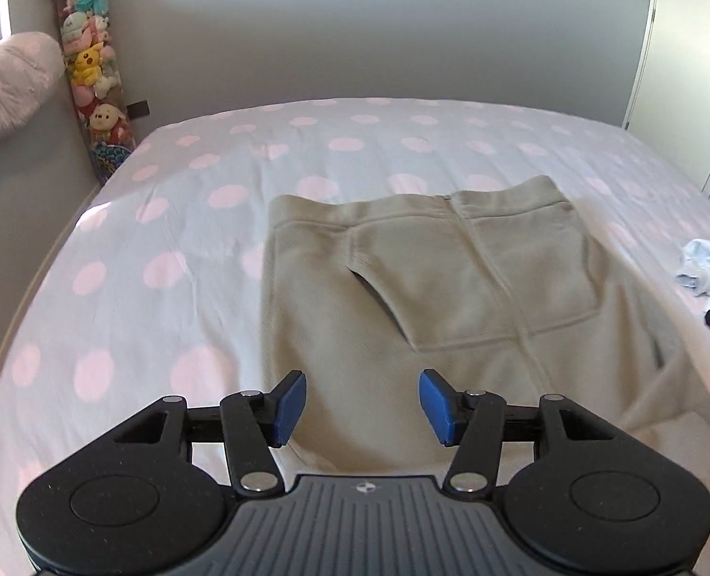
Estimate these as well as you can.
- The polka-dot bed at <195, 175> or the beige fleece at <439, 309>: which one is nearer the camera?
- the beige fleece
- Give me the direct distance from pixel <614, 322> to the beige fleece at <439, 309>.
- 23.1 cm
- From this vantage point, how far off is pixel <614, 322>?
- 35.3 cm
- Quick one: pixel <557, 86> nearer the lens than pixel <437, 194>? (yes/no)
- no
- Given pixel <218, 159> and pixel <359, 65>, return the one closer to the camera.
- pixel <218, 159>
